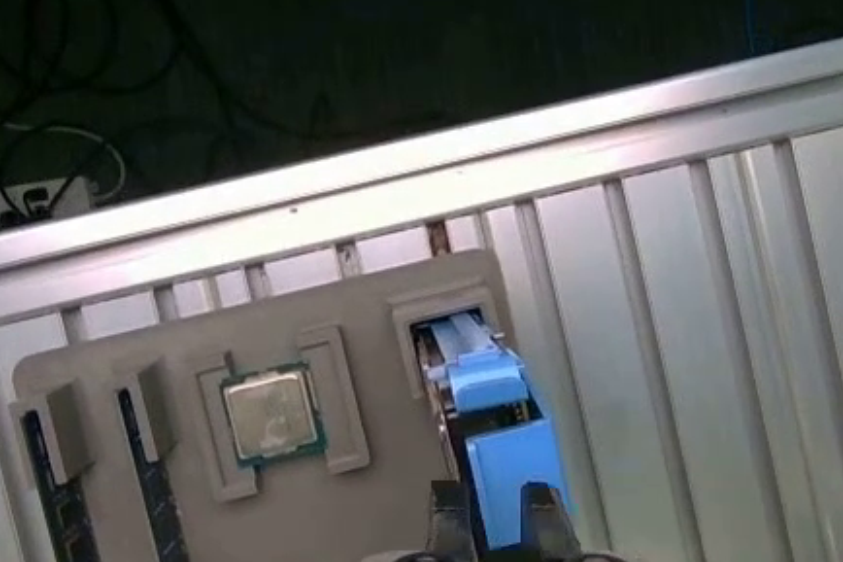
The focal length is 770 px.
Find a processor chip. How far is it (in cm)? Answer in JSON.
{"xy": [274, 422], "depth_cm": 31.2}
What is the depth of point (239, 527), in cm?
32.3
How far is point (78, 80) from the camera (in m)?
1.141
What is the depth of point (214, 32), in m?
1.149
